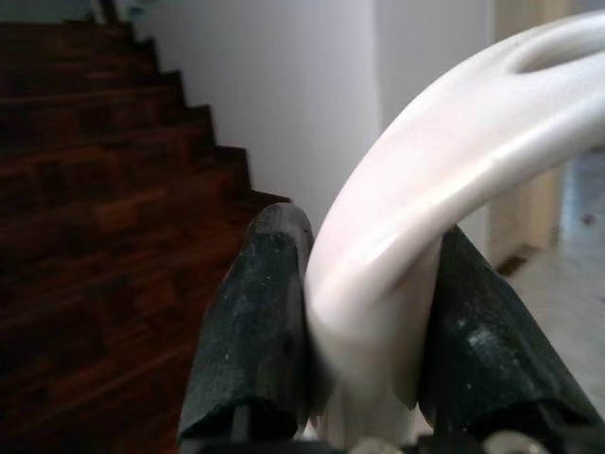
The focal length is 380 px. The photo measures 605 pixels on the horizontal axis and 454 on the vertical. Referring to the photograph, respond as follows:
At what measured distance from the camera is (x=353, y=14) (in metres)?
0.84

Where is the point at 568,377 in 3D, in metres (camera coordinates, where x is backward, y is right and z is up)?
(-0.077, 0.054, -0.032)

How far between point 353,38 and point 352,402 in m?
0.91

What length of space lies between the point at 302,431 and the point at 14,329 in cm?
96.4

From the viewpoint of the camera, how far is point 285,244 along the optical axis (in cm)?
6.9

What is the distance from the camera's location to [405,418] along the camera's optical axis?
0.07 meters

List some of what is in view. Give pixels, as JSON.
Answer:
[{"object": "looped grip", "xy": [444, 171]}]

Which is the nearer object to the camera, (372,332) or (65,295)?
(372,332)

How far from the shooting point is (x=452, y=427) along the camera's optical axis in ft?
0.21

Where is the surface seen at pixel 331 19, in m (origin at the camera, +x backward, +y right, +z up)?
(-0.875, 0.069, 0.464)

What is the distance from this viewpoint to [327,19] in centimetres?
88.0

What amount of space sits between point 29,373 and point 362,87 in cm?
93.9

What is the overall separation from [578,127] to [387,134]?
0.03 meters

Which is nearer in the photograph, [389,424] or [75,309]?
[389,424]

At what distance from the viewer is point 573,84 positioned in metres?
0.07

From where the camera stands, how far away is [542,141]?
6.8 centimetres

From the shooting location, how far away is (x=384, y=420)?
65 millimetres
